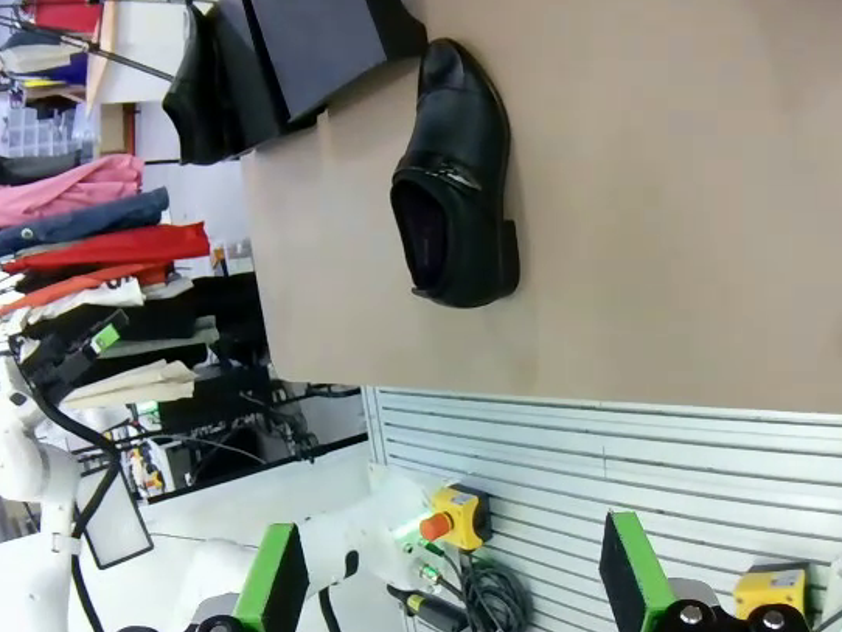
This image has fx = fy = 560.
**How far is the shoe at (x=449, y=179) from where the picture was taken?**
46.5 centimeters

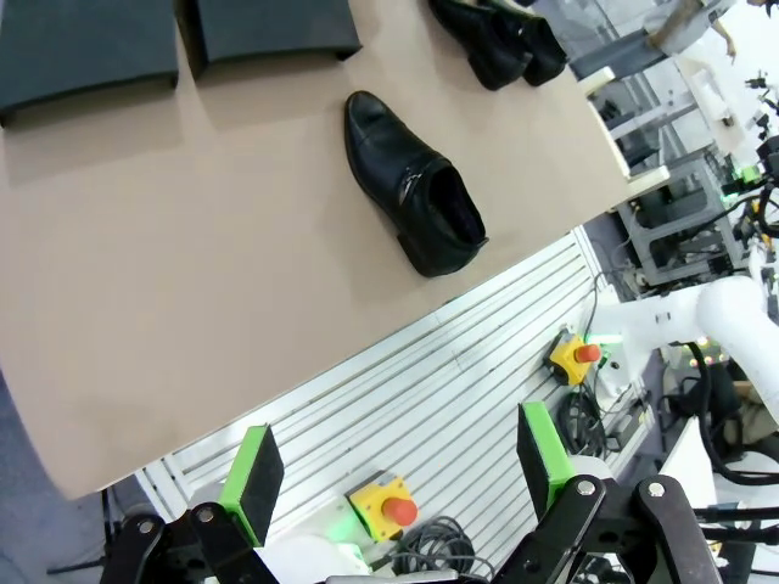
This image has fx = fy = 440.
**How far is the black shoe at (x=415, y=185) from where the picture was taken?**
50.5 centimeters

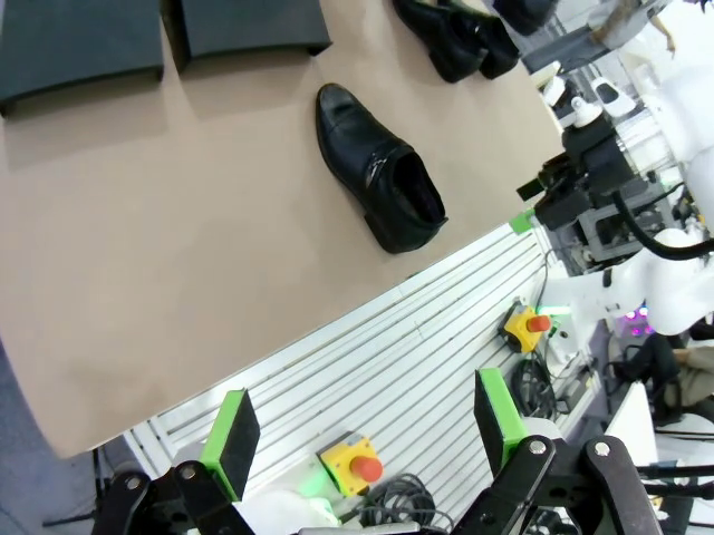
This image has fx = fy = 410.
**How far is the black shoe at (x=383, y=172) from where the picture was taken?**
50.7 centimeters

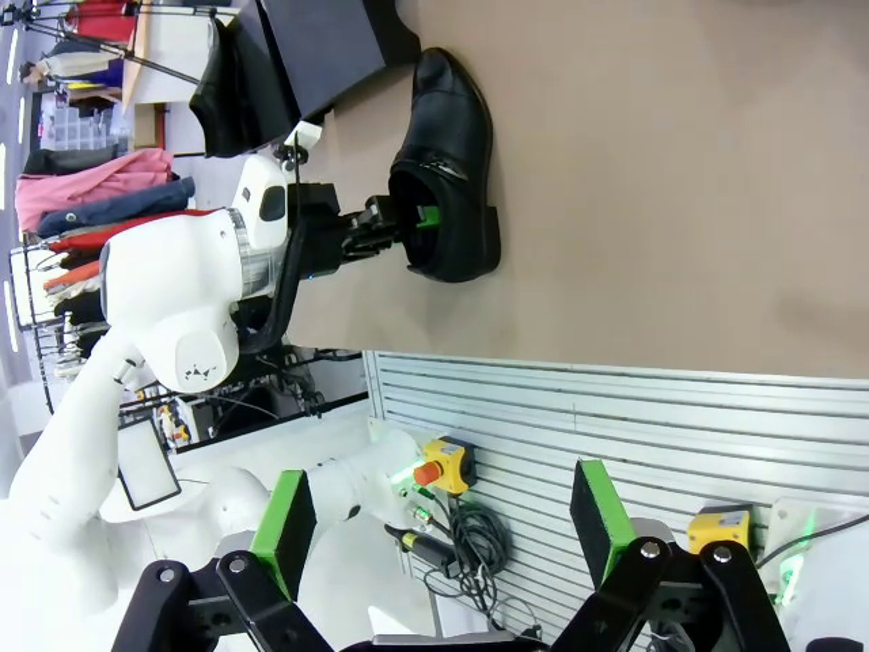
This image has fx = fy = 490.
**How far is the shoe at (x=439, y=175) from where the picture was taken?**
47.1 centimeters

